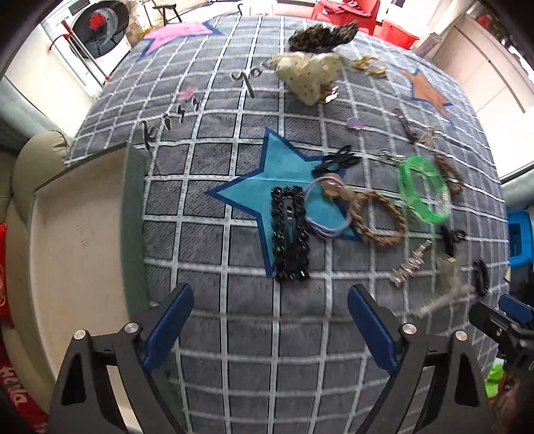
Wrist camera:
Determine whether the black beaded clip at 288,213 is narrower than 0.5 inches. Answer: no
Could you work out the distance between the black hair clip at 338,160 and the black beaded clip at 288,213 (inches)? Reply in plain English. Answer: The 3D distance between the black hair clip at 338,160 and the black beaded clip at 288,213 comes to 2.9 inches.
